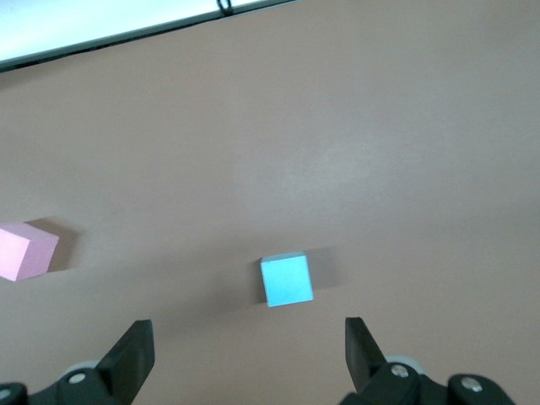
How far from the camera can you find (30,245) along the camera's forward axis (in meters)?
0.449

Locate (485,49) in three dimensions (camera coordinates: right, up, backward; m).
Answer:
(0.320, 0.232, -0.485)

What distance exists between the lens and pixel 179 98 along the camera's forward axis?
0.499 m

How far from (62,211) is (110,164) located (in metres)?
0.103

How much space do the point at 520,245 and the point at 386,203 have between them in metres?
0.206

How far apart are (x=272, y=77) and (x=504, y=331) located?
511 mm

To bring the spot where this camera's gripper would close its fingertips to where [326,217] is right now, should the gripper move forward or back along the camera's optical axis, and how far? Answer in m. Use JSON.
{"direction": "forward", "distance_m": 0.324}

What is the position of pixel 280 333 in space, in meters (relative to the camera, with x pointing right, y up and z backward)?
(0.013, -0.194, -0.486)

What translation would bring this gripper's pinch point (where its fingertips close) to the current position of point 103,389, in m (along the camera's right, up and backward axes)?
(-0.040, 0.004, 0.067)

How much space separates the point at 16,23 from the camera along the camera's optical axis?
1.542 feet

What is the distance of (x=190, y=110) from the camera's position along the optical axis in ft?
1.633

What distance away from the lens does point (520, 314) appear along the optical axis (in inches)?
18.75

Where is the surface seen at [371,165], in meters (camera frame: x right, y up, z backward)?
(0.149, 0.057, -0.487)

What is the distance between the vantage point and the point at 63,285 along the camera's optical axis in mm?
496

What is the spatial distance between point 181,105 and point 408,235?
0.394 meters

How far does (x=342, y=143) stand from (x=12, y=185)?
51.5cm

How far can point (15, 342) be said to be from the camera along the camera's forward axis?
0.497 metres

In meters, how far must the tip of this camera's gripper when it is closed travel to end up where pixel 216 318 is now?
0.351

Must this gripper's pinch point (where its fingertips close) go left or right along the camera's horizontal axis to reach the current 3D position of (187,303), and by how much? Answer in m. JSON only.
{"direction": "left", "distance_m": 0.116}

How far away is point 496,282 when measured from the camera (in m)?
0.478

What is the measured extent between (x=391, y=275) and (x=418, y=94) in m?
0.273

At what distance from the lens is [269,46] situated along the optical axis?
0.496m
